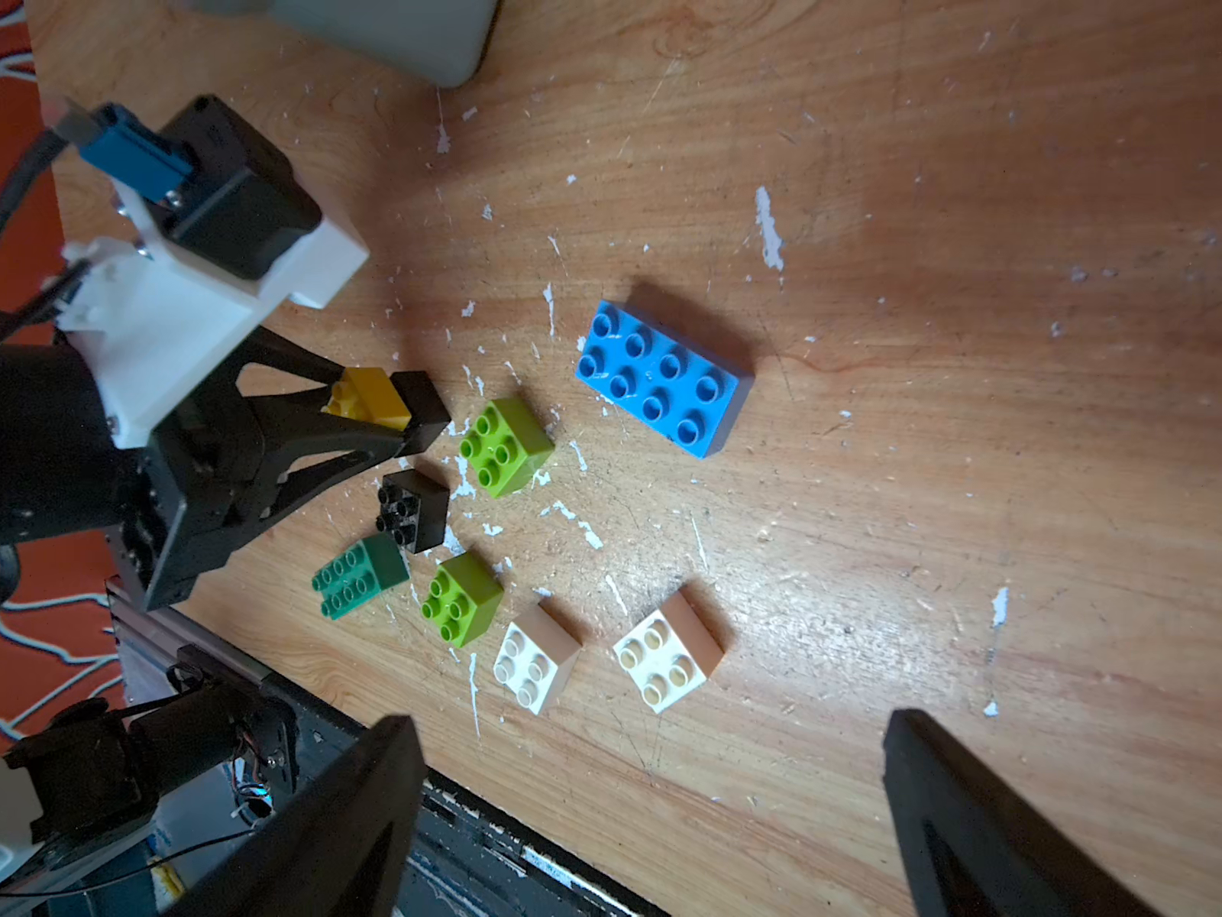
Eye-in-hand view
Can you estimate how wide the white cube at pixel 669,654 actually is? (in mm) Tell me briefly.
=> It's about 36 millimetres across.
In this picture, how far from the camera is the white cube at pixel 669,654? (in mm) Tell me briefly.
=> It's roughly 207 millimetres from the lens.
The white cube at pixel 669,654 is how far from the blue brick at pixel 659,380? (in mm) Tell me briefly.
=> They're about 102 millimetres apart.
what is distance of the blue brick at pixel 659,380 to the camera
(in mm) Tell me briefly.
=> The depth is 191 millimetres.
